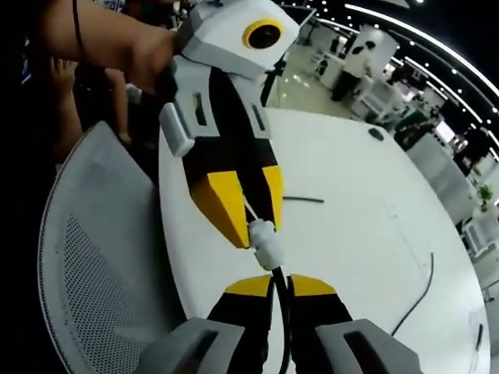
Side to side, the width of the gland is about 0.7 in.
The gland is at a depth of 4.3 in.
